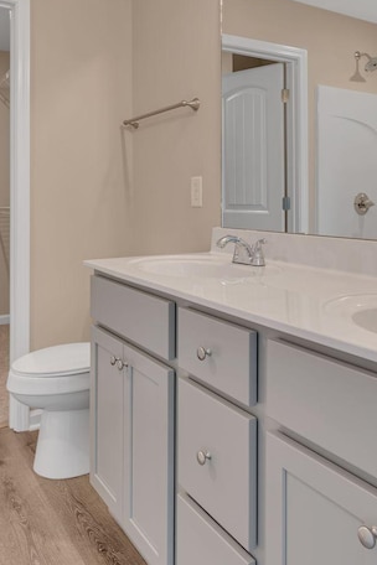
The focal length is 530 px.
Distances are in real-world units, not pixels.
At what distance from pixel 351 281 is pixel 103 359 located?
2.83ft

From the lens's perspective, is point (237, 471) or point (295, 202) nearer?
point (237, 471)

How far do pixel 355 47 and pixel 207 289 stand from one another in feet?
2.81

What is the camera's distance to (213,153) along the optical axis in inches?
84.0

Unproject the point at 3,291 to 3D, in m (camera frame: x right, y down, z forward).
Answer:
(-1.64, 0.05, 4.69)

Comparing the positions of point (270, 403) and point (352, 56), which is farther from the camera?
point (352, 56)

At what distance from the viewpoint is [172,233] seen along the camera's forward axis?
97.7 inches

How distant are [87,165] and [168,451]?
1693mm

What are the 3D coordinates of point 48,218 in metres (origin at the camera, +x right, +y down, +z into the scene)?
(-0.70, -0.33, 2.60)

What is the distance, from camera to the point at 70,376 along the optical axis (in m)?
2.10

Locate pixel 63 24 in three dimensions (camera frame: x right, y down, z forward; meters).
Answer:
(-0.63, -1.31, 2.49)

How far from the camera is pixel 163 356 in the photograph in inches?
56.2

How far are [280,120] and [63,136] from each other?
1258mm

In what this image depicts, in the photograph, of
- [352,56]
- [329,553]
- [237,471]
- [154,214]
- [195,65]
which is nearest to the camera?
[329,553]

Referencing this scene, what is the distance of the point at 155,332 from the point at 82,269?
1.38 meters

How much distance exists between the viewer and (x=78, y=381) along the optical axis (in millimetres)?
2117

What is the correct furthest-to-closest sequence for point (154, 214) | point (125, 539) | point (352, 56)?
point (154, 214) > point (125, 539) > point (352, 56)

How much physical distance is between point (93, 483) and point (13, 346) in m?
0.85

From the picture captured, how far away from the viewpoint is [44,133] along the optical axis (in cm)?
251

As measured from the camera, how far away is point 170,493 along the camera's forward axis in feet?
4.74

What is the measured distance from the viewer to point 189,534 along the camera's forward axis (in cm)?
137

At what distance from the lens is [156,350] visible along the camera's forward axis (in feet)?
4.78

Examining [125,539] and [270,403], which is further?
[125,539]
